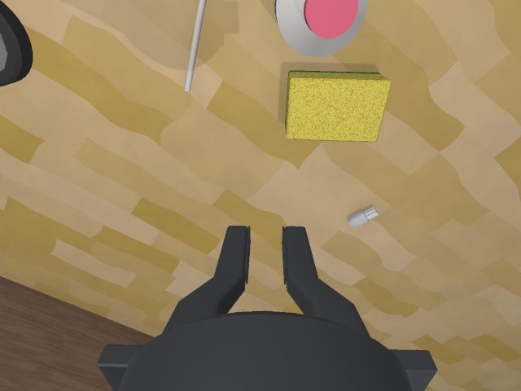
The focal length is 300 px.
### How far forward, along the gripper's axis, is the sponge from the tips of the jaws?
about 19.4 cm

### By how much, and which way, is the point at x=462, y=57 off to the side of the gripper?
right by 20.0 cm

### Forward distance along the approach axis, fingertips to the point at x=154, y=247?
about 23.1 cm

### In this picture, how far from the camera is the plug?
about 40.4 cm

